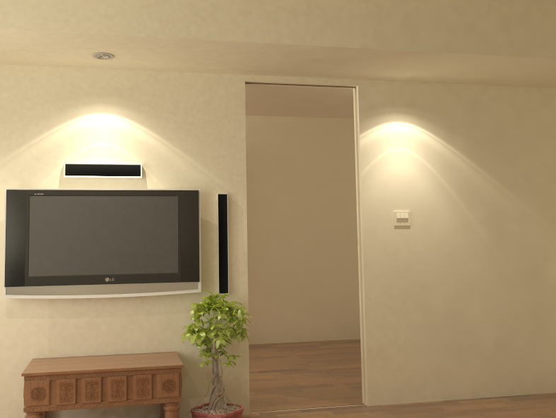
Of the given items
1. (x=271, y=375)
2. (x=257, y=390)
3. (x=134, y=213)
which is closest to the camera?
(x=134, y=213)

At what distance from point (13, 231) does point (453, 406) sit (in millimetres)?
3550

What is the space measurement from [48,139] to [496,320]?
3849mm

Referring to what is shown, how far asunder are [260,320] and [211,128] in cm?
390

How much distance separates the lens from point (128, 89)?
4636 millimetres

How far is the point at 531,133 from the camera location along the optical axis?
5.49 m

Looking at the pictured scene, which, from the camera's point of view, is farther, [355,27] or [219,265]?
[219,265]

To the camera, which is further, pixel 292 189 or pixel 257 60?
pixel 292 189

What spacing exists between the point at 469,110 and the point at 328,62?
4.86ft

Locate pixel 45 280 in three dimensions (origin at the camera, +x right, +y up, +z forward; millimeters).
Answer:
(-1623, -501, 4302)

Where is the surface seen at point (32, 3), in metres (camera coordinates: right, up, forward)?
(-1.51, 1.26, 3.75)

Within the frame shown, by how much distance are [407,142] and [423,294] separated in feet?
4.07

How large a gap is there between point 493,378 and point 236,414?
2.25 metres

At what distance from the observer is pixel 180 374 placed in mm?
4112

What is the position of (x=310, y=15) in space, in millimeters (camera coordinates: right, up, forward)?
(217, 1306, 4202)

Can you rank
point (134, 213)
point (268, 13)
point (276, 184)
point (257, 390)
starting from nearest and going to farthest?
point (268, 13), point (134, 213), point (257, 390), point (276, 184)

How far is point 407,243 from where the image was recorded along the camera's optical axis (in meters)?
5.14

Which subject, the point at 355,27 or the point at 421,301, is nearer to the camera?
the point at 355,27

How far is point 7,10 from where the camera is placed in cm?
371

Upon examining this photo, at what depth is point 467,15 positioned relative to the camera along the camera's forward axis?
4.50 metres

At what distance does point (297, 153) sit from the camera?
27.4 feet

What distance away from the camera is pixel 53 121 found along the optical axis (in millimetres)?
4485

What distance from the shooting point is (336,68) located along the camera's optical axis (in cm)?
477
